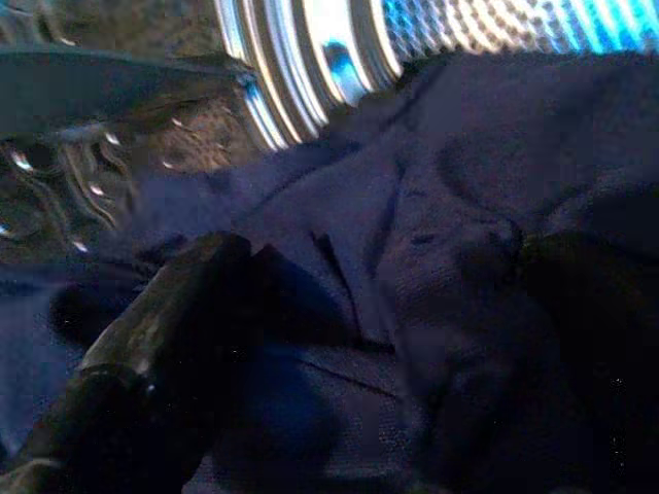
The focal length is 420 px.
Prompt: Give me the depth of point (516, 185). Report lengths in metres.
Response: Approx. 0.102 metres.

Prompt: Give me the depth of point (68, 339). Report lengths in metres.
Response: Approx. 0.083 metres.

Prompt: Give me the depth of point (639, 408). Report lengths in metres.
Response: Approx. 0.066 metres.

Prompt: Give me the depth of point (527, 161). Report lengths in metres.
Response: Approx. 0.103 metres.

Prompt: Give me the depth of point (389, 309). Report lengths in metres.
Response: Approx. 0.090 metres.

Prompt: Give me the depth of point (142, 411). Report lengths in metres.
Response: Approx. 0.058 metres.

